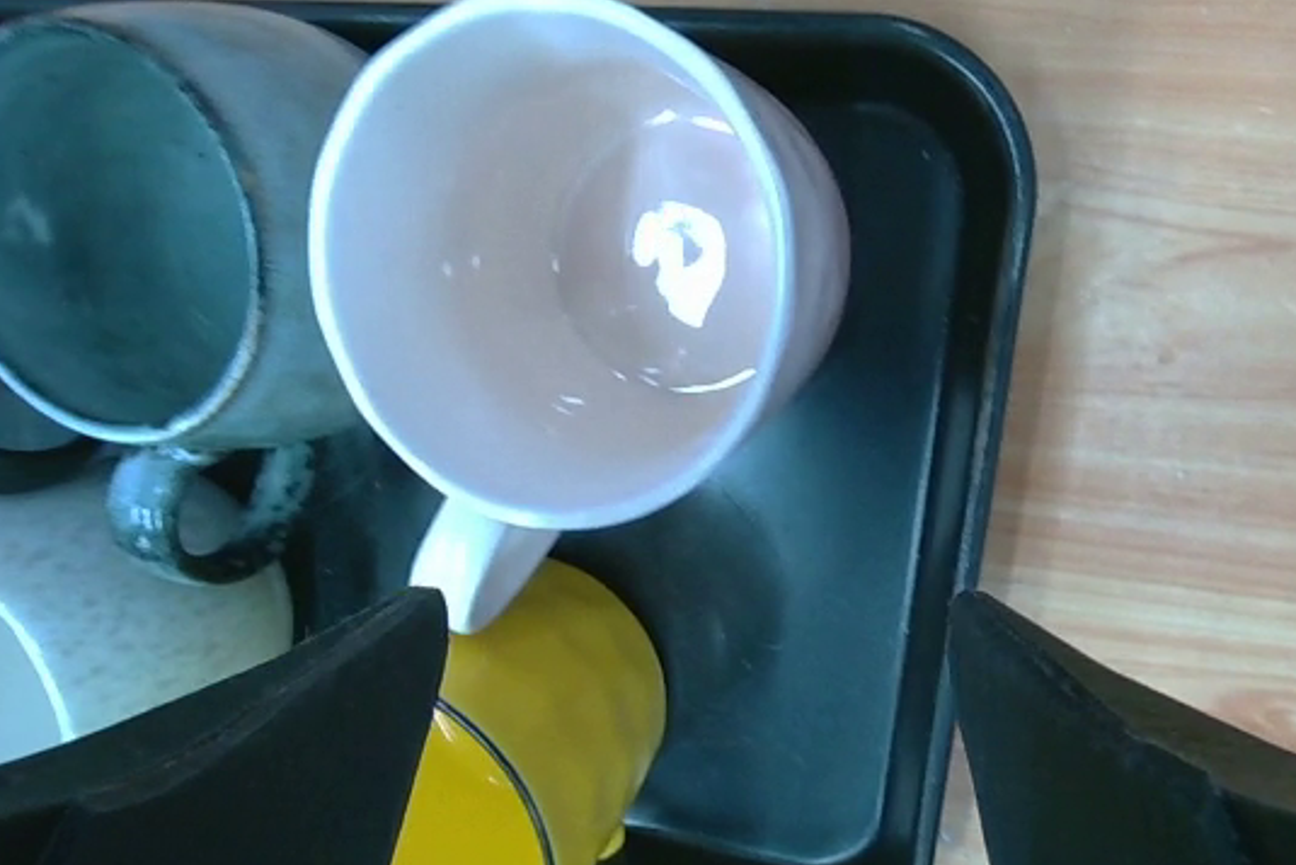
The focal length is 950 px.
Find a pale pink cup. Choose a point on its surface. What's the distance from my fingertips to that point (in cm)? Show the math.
Where the fingertips would meet: pixel (693, 617), depth ~ 14.9 cm
Pale pink cup: pixel (582, 233), depth ~ 23.1 cm
Forward = object depth - fingertip depth = 23.1 - 14.9 = 8.2 cm
Right of the fingertips ~ -3.1 cm
Down from the fingertips ~ -8.3 cm
Total distance = sqrt(forward**2 + right**2 + down**2) = sqrt(8.2**2 + (-3.1)**2 + (-8.3)**2) = 12.1 cm
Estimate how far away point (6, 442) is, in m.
0.238
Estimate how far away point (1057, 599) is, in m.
0.239
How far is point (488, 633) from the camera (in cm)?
20.9
